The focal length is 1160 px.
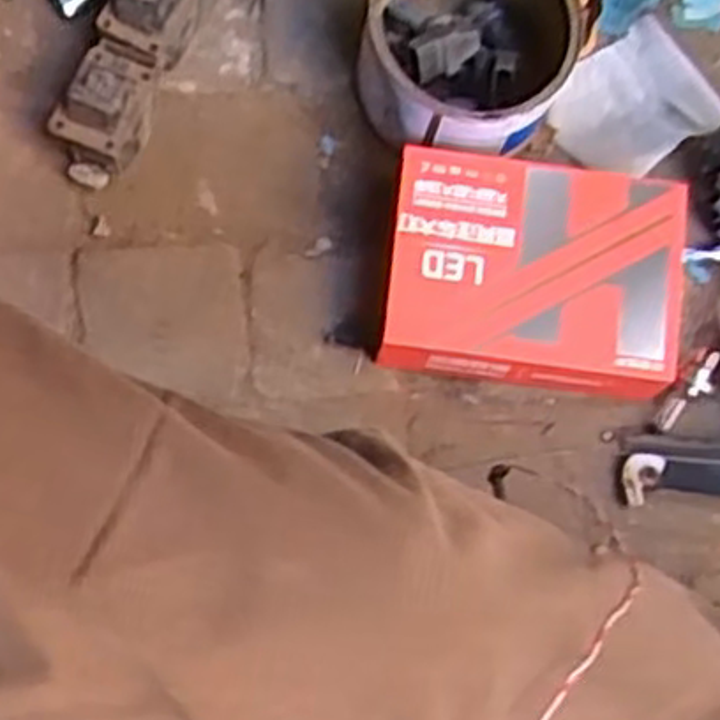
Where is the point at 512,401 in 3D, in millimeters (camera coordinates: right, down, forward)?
(113, 32, 873)

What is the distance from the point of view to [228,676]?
1.277 feet

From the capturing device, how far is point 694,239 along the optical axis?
92.7cm

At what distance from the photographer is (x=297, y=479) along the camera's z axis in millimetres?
418

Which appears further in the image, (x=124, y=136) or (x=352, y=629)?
(x=124, y=136)

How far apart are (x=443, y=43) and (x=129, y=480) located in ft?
1.905

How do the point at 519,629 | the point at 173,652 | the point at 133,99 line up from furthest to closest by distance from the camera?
the point at 133,99, the point at 519,629, the point at 173,652

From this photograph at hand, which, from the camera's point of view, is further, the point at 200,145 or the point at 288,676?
the point at 200,145

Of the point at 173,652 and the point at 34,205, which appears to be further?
the point at 34,205

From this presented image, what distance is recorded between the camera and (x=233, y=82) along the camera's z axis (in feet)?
3.021

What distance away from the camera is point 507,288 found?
2.763 ft

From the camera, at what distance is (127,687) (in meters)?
0.391

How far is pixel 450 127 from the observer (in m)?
0.854

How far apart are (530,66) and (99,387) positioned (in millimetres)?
568

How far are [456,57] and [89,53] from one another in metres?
0.275

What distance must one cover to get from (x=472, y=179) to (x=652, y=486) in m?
0.259

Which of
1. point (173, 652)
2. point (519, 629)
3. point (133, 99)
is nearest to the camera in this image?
point (173, 652)

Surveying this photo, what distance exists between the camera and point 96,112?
0.840 m

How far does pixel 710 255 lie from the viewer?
924 millimetres

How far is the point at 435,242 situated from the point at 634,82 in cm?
23.8

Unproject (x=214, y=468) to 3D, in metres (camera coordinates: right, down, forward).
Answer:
(-0.052, 0.039, 0.409)

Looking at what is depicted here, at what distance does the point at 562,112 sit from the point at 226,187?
278 millimetres

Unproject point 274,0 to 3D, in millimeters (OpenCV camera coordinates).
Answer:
(-69, -281, 942)
